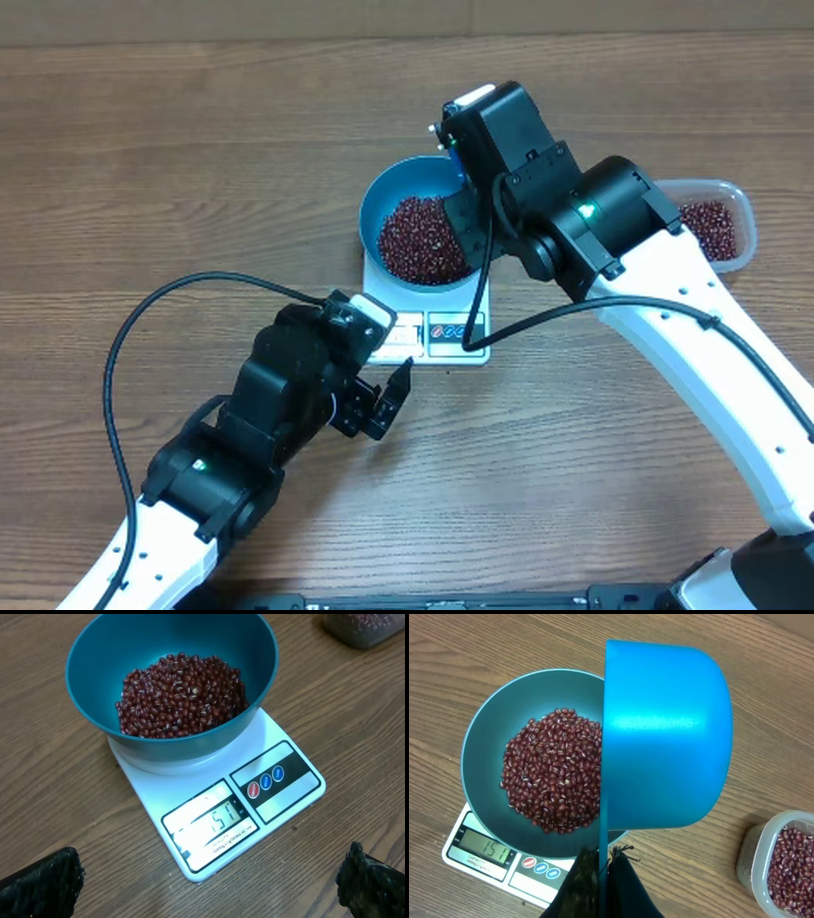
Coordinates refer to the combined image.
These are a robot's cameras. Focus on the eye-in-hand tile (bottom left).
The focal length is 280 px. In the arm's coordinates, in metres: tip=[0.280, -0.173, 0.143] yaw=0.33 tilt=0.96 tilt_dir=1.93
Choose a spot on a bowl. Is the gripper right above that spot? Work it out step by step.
Bowl: pixel (89, 682)
Going straight down, the gripper lands at: (222, 895)
Gap right in the picture ≈ -0.113 m
Gap up in the picture ≈ 0.159 m
Picture right, in the arm's axes = (cos(yaw), sin(yaw)) = (cos(0.33), sin(0.33)) = (0.946, 0.324)
Picture up, in the arm's axes = (-sin(yaw), cos(yaw)) = (-0.324, 0.946)
Move = gap right × picture right + gap up × picture up = -0.113 × (0.946, 0.324) + 0.159 × (-0.324, 0.946) = (-0.158, 0.114) m
Goal = tip + move = (0.280, -0.173) + (-0.158, 0.114) = (0.122, -0.059) m
Length of the move = √((-0.158)² + 0.114²) = 0.195 m
Lined up (within 0.02 m)? 0.195 ≥ 0.02, so no
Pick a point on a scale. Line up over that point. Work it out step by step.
Scale: pixel (147, 783)
Going straight down, the gripper lands at: (222, 895)
Gap right in the picture ≈ -0.068 m
Gap up in the picture ≈ 0.092 m
Picture right, in the arm's axes = (cos(yaw), sin(yaw)) = (cos(0.33), sin(0.33)) = (0.946, 0.324)
Picture up, in the arm's axes = (-sin(yaw), cos(yaw)) = (-0.324, 0.946)
Move = gap right × picture right + gap up × picture up = -0.068 × (0.946, 0.324) + 0.092 × (-0.324, 0.946) = (-0.094, 0.065) m
Goal = tip + move = (0.280, -0.173) + (-0.094, 0.065) = (0.186, -0.108) m
Length of the move = √((-0.094)² + 0.065²) = 0.114 m
Lined up before the move (within 0.02 m)? 0.114 ≥ 0.02, so no
